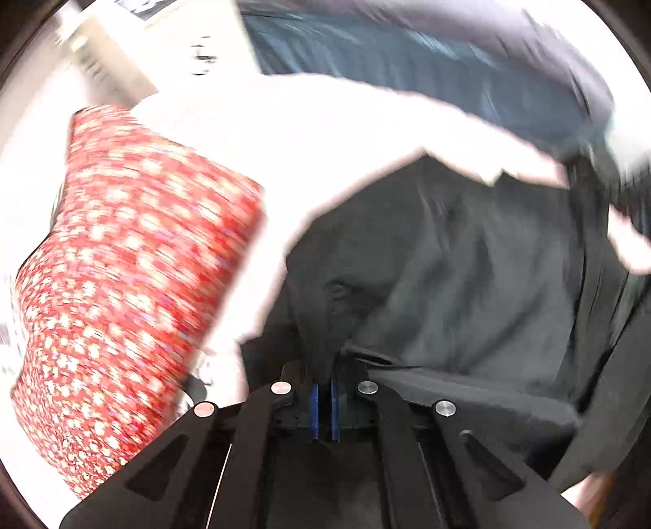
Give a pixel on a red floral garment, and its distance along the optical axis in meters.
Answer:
[130,277], 0.150 meters

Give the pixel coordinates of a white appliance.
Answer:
(147,45)

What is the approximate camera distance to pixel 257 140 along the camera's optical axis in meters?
0.25

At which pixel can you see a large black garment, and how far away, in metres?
[448, 261], 0.162 metres

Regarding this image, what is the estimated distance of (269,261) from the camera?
216 millimetres

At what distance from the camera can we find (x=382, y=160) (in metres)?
0.23

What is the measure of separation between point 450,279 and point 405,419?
12.3 cm

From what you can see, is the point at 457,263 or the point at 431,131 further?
the point at 431,131

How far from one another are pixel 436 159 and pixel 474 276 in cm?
11.9

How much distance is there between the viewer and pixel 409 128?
0.23m

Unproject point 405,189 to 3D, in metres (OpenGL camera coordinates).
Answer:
(0.069, 0.072, -0.195)

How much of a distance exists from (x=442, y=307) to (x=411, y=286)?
2.6 cm

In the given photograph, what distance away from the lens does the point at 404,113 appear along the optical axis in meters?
0.24

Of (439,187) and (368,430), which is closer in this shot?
(368,430)

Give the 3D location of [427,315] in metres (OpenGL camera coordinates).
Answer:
(0.067, -0.028, -0.151)

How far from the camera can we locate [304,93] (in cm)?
26.0

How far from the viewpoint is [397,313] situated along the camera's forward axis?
0.15m

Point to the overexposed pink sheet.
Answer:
[350, 130]

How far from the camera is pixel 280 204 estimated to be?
0.743 feet

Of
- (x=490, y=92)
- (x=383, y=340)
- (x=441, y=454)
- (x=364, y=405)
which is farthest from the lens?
(x=490, y=92)

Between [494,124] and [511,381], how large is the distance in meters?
0.83
